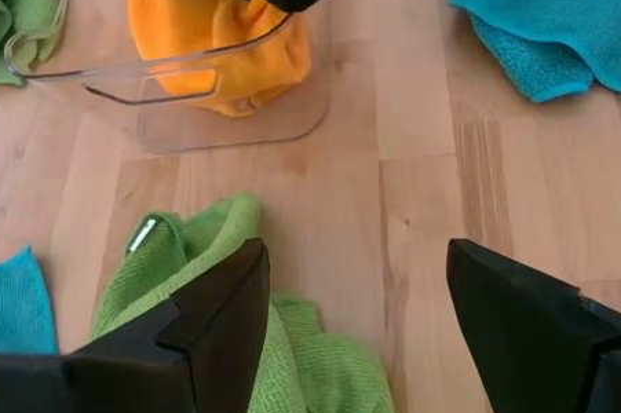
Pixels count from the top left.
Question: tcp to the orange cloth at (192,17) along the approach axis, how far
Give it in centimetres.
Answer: Approximately 21 cm.

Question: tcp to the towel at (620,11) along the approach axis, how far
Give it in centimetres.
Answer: Approximately 18 cm.

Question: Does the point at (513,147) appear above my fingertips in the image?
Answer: Yes.

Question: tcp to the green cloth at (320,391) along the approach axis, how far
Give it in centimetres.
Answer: Approximately 6 cm.

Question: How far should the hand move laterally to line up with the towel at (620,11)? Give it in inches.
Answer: 7 in right.

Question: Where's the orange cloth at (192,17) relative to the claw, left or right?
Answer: Left.

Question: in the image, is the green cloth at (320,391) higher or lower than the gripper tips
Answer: Lower.

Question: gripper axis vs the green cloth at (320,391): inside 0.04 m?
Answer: No.

